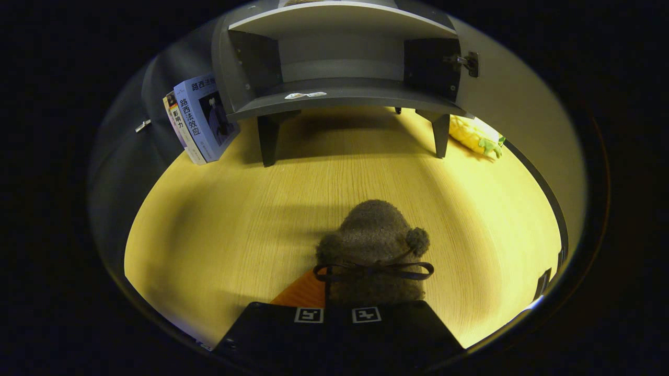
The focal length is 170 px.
What distance is the spot at (417, 108) from the camera at?
=> 7.5 inches
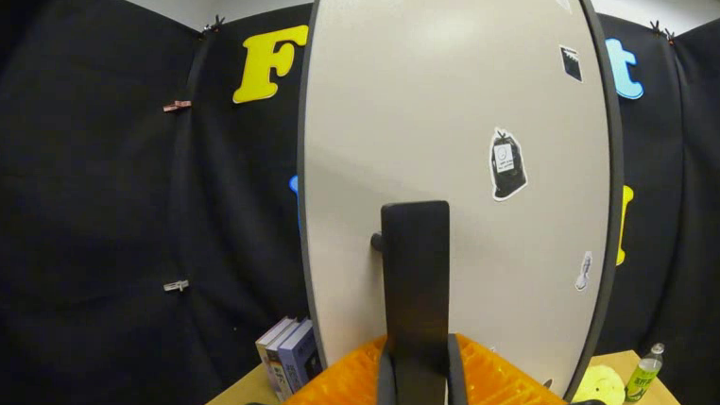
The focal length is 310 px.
What distance is the spot at (245, 160) from the camera at?
=> 38.5 inches
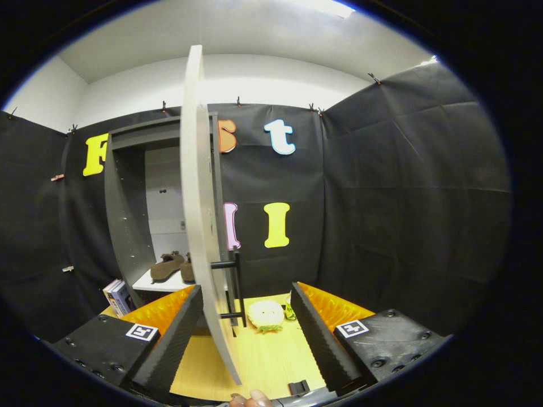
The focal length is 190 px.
What distance is the spot at (193, 345) from the camera at?
=> 18.8 inches
